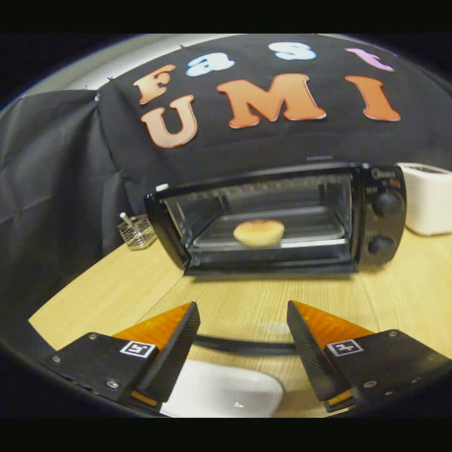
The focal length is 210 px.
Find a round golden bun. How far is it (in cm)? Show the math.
Position in the image: (259, 231)
Edge pixels: (233, 234), (284, 234)
Size in pixels = 284 - 233 = 51 px
True size ≈ 7.0 cm
Depth = focal length * true size / size in pixels = 210 * 7.0 / 51 = 28.8 cm
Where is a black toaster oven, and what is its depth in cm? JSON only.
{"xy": [277, 214], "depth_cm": 41.8}
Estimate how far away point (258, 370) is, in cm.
15.6
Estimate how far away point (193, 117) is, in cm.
69.6
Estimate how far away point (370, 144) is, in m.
0.57
